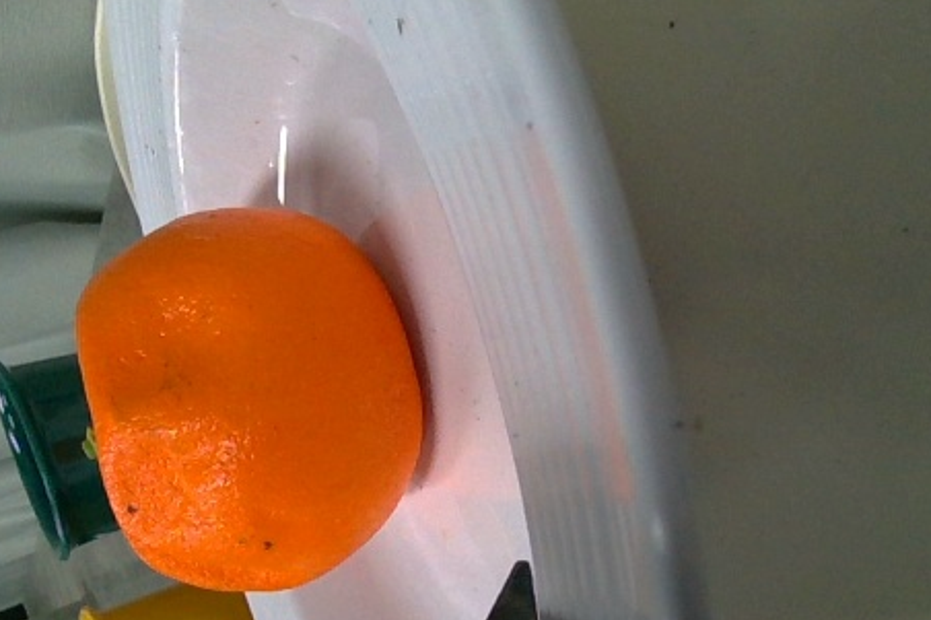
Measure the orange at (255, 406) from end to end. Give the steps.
Physical size ≈ 6.5 cm
Edges: (218, 211), (290, 585)
Size in pixels = √((290 − 218)² + (585 − 211)²) = 381 px
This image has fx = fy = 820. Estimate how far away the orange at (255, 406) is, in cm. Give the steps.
Depth = focal length × physical size / size in pixels = 820 × 6.5 / 381 = 14.0 cm
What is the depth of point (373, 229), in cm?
15.1
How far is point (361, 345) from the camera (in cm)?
13.7
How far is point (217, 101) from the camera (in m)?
0.17
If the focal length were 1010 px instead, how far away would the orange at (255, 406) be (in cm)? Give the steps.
Depth = focal length × physical size / size in pixels = 1010 × 6.5 / 381 = 17.2 cm
